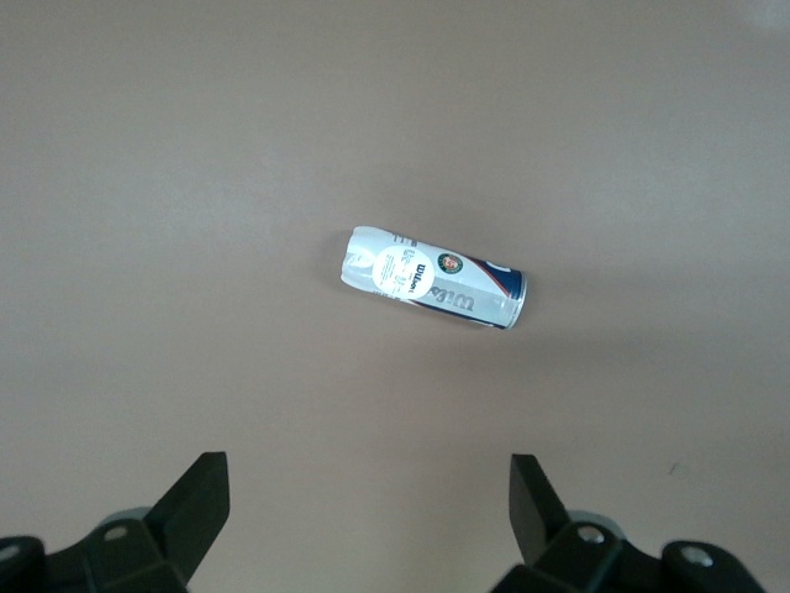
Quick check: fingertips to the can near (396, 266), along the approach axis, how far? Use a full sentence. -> The along-axis distance from the fingertips to the can near (396, 266) works out to 0.389 meters.
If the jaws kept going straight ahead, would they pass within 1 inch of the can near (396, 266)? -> No
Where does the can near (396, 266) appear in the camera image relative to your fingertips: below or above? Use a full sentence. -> In the camera image, the can near (396, 266) is above the fingertips.
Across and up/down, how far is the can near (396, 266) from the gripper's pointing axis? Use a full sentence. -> In the gripper frame, pointing the fingers straight at the can near (396, 266) calls for a shift of 0.007 meters to the right and 0.069 meters up.
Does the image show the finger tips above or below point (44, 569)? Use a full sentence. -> In the image, the finger tips are above point (44, 569).
